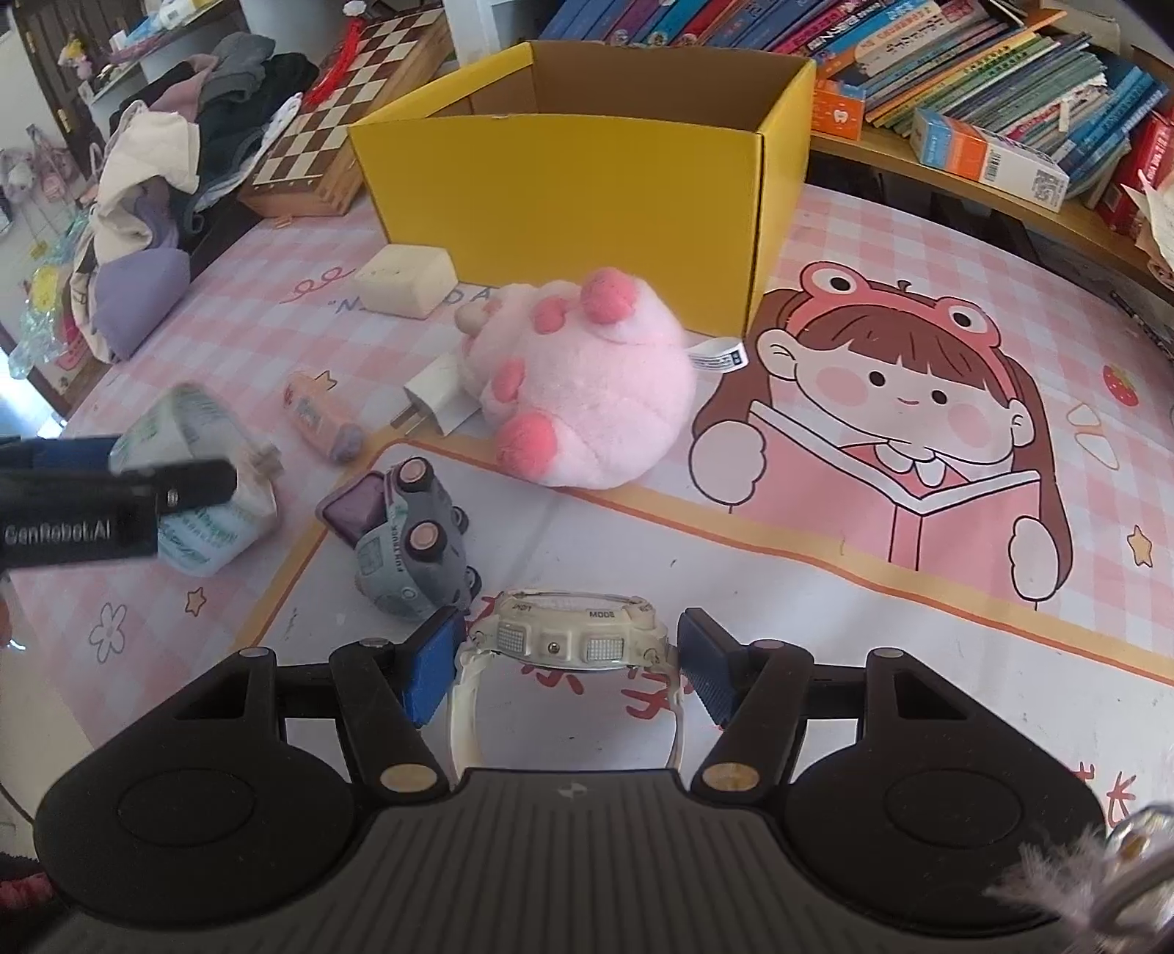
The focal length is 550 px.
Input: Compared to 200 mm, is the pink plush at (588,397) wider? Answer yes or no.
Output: no
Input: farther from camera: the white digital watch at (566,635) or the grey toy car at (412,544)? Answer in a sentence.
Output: My answer is the grey toy car.
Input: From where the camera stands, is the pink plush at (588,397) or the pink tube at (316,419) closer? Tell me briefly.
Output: Closer: the pink plush
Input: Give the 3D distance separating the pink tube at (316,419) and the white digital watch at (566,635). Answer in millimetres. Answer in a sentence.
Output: That's roughly 202 mm.
